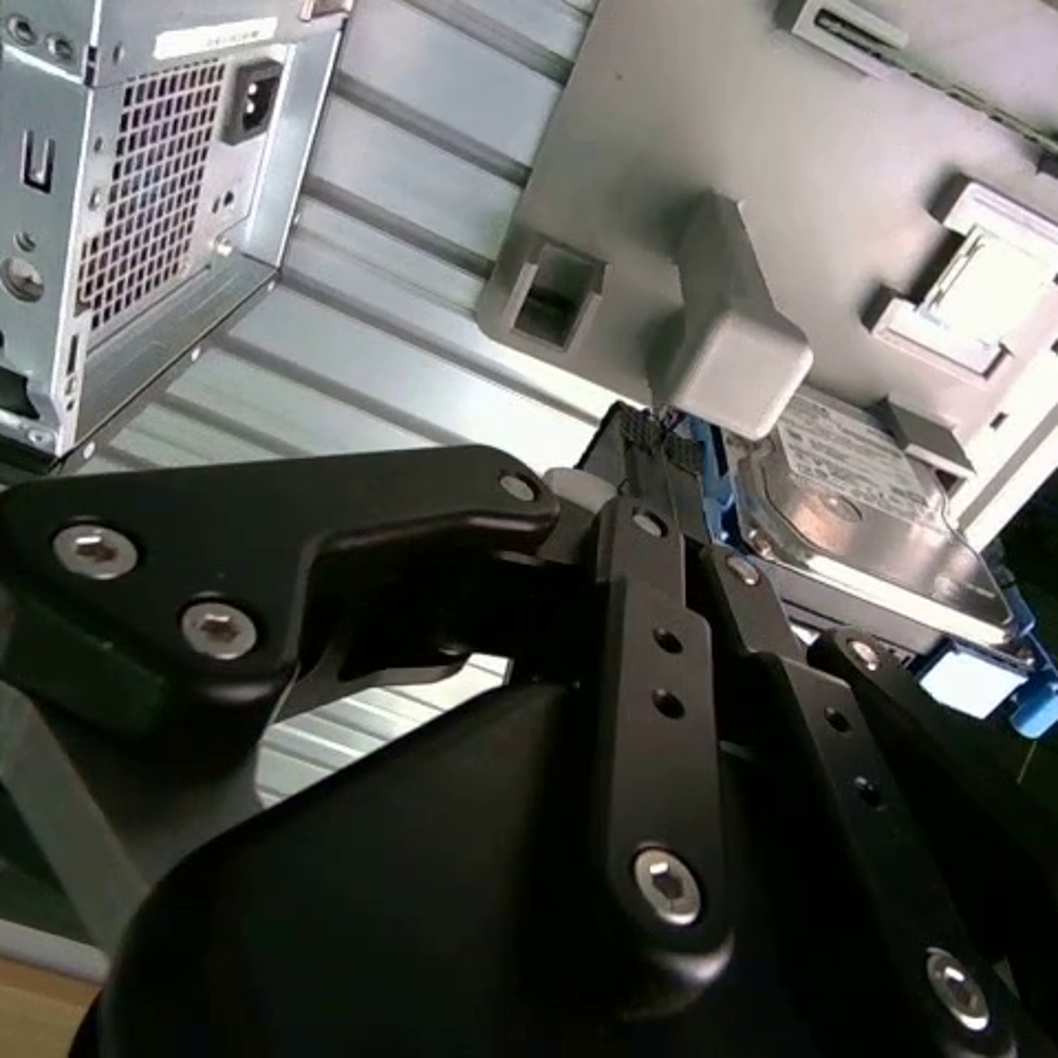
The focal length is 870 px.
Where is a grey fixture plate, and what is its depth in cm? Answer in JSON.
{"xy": [693, 98], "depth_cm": 30.8}
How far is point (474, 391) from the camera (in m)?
0.379
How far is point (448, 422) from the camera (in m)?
0.388
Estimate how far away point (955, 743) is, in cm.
10.9
